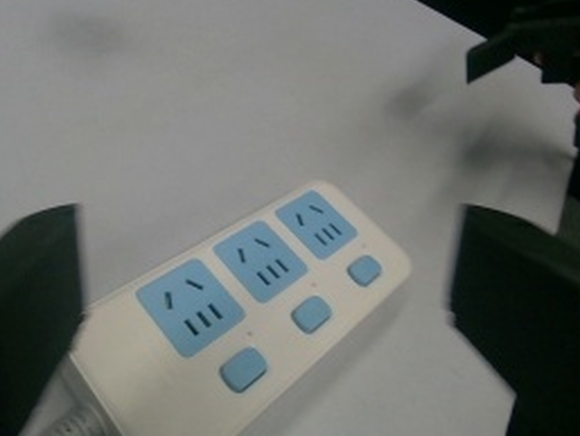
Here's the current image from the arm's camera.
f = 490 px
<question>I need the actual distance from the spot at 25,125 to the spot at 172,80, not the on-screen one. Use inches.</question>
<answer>The distance is about 4.3 inches.</answer>
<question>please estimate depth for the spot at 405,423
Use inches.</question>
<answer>Its depth is about 9.3 inches.</answer>
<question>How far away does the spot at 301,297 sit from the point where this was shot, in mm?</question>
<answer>The spot at 301,297 sits about 221 millimetres away.</answer>
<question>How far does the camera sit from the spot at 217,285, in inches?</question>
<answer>Its depth is about 8.2 inches.</answer>
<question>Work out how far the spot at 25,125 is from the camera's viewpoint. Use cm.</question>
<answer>The depth is 25.9 centimetres.</answer>
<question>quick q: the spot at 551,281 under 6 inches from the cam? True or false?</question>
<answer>True.</answer>
